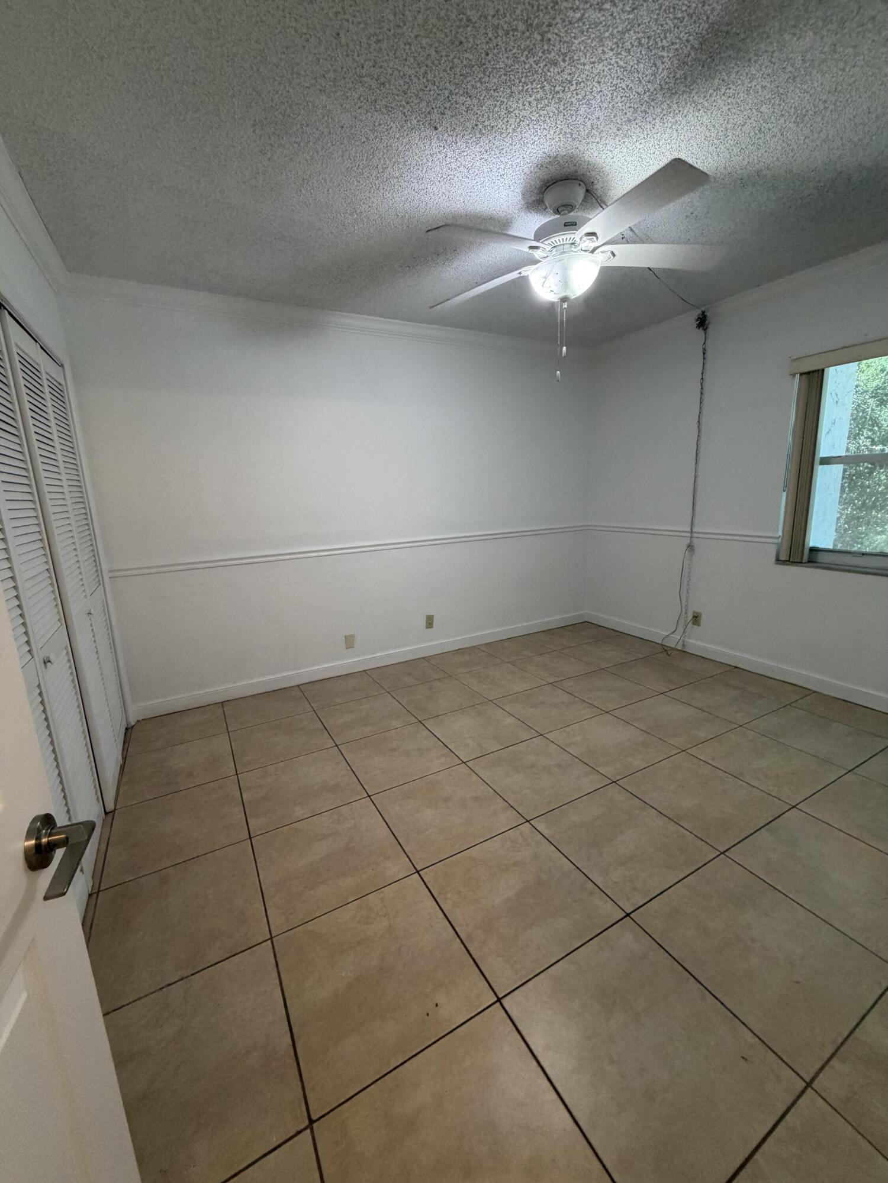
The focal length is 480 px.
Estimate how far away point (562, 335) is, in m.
1.99
